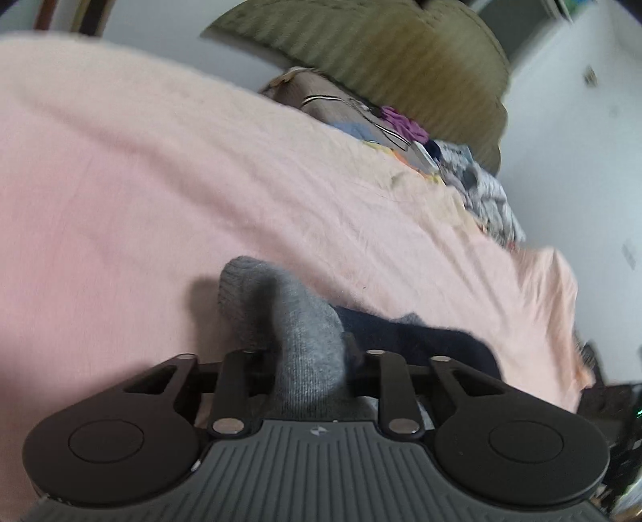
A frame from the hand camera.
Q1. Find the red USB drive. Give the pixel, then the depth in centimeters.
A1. I can't find the red USB drive in this picture.

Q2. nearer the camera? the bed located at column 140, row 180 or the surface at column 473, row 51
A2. The bed located at column 140, row 180

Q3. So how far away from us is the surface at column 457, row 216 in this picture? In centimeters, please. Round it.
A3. Approximately 61 cm

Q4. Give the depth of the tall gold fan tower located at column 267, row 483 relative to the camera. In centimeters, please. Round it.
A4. I can't find the tall gold fan tower in this picture.

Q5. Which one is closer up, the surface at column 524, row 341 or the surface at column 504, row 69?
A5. The surface at column 524, row 341

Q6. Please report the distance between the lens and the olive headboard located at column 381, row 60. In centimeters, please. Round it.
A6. Approximately 109 cm

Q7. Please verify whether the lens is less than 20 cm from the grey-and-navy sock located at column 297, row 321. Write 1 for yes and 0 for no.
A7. 1

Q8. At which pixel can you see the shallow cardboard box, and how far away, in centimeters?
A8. I can't find the shallow cardboard box in this picture.

